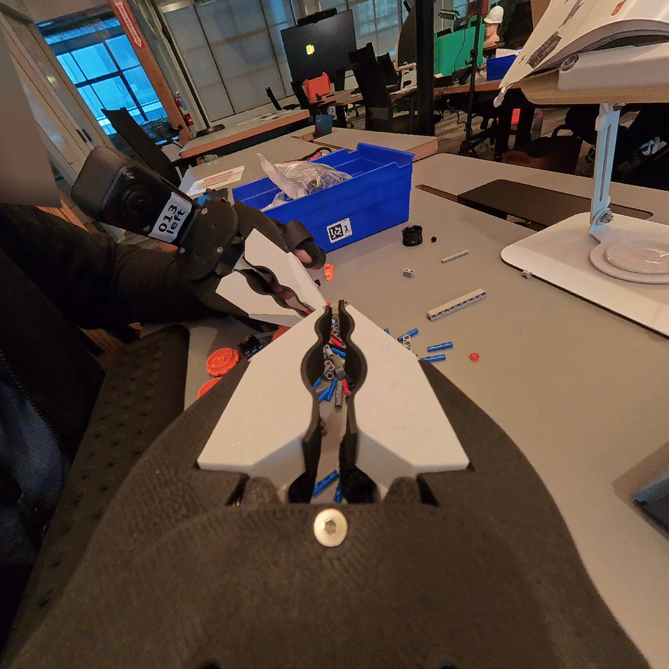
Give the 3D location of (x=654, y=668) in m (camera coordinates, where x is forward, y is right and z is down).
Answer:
(0.124, 0.142, 0.148)

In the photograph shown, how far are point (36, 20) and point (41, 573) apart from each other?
6.705 metres

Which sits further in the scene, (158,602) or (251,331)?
(251,331)

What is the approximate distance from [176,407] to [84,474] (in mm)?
86

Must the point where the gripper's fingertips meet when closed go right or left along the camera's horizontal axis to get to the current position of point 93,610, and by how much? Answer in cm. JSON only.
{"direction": "left", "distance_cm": 3.5}

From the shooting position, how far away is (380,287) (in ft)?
1.240

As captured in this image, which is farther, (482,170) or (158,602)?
(482,170)

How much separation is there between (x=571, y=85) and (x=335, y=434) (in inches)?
14.49

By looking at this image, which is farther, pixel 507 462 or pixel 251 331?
pixel 251 331

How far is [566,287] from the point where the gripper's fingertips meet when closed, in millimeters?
283

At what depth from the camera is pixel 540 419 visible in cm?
21.0

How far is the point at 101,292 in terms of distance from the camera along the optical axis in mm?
385

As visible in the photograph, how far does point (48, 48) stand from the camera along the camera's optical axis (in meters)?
3.786

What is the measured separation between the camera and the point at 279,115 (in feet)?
5.873

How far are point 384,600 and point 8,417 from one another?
13.41 inches

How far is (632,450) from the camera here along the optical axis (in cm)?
18.4

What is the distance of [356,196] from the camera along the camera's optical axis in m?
0.434

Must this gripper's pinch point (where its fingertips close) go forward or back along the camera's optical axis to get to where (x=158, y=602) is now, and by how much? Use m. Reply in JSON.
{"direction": "back", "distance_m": 0.111}

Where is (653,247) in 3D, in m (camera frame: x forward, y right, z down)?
(0.295, 0.335, -0.091)

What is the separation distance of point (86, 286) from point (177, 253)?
223 millimetres

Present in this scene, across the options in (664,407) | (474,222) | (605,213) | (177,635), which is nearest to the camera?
(177,635)

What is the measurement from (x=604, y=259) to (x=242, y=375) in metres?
0.398

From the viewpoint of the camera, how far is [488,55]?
10.588ft

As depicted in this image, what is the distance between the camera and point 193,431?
0.232ft

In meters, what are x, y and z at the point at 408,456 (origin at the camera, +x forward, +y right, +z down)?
(0.065, 0.017, 0.028)

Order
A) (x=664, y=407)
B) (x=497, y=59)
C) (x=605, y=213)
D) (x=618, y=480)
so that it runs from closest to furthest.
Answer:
1. (x=618, y=480)
2. (x=664, y=407)
3. (x=605, y=213)
4. (x=497, y=59)

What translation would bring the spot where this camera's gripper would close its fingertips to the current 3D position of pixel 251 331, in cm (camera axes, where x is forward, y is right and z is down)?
(22.0, -11.1, 1.1)
